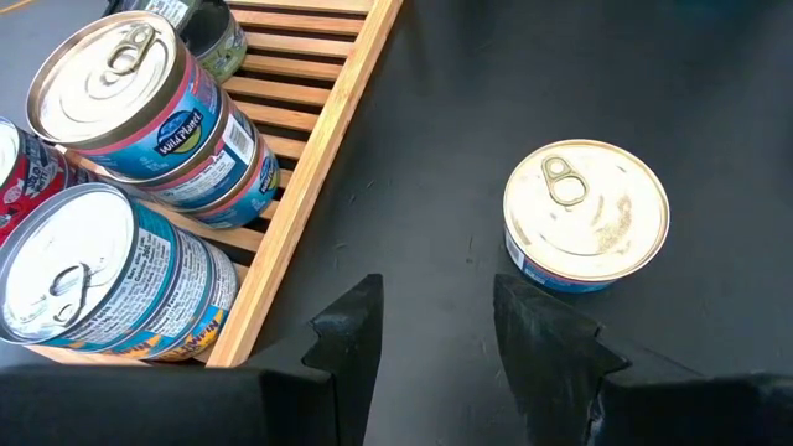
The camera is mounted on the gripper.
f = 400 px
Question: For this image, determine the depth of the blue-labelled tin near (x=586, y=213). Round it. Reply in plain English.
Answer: The estimated depth of the blue-labelled tin from the camera is 21 centimeters.

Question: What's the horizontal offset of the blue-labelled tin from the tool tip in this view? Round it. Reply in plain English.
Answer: The side offset from the fingertips to the blue-labelled tin works out to 9 centimeters to the right.

